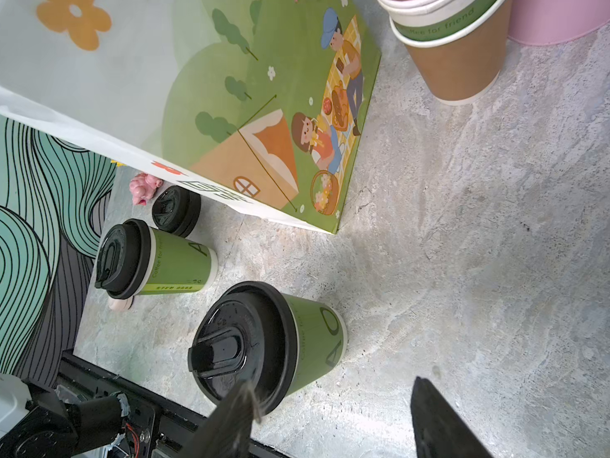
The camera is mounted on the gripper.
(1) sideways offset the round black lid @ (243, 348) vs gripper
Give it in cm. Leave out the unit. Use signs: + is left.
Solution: +5.6
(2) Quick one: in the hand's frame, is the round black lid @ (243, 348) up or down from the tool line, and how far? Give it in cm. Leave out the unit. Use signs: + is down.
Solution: +5.9
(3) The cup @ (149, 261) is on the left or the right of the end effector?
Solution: left
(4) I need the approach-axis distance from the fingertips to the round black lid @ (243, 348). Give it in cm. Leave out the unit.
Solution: 7.3
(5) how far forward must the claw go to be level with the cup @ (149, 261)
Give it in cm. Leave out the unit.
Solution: 20.9
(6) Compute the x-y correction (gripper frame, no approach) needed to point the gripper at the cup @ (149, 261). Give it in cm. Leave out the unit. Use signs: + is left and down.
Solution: (+20.1, +8.0)
